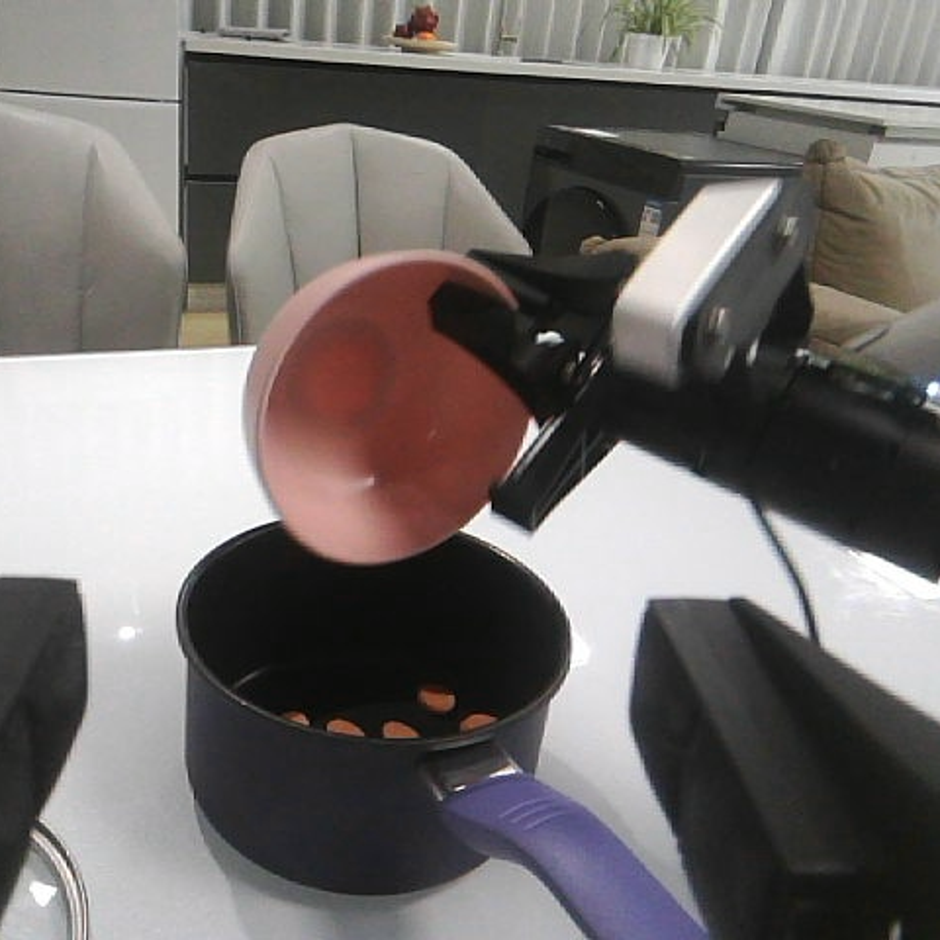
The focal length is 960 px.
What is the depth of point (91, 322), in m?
1.304
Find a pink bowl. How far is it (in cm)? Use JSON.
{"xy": [384, 431], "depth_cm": 43.2}
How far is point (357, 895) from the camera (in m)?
0.386
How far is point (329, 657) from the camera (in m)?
0.516
